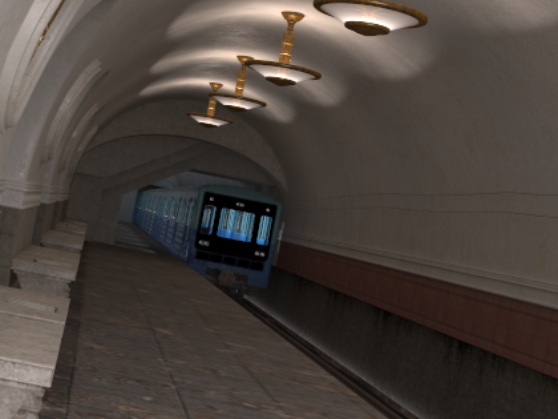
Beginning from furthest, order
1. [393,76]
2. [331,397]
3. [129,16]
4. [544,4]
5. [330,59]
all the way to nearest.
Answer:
[330,59] > [393,76] > [129,16] > [544,4] > [331,397]

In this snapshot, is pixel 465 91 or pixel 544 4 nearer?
pixel 544 4

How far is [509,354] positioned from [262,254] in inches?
658

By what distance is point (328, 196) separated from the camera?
2482 cm

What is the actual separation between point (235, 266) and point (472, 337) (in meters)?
15.5

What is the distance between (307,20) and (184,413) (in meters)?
8.96

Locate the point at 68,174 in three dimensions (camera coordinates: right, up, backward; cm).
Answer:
(-431, 70, -2390)

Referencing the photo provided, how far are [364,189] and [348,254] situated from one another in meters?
1.71

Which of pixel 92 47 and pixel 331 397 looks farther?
pixel 92 47

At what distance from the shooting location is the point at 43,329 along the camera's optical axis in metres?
6.02

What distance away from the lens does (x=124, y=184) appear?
1245 inches

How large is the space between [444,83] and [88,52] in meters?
5.35

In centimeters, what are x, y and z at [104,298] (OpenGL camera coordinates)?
(-215, -110, -1444)

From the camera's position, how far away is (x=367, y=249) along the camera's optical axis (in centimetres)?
2125

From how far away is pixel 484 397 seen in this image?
14690 mm

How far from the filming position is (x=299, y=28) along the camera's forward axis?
16.2 metres

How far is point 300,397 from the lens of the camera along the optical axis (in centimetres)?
932

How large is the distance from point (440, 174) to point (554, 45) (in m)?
5.68

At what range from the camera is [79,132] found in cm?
1772

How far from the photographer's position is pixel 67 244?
1670 centimetres

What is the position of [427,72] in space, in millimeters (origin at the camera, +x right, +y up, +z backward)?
(1823, 1705, -14854)

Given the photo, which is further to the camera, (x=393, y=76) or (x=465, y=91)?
(x=393, y=76)

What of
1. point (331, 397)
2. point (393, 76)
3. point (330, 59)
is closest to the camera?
point (331, 397)
